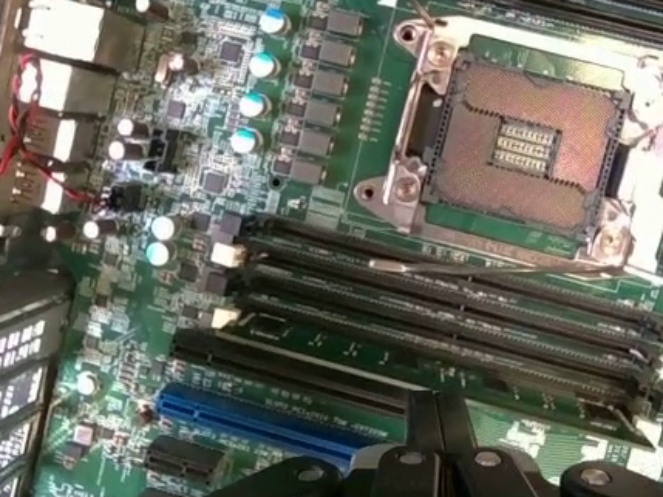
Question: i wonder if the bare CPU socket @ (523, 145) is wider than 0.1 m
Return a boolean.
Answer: False

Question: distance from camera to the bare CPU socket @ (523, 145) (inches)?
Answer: 8.2

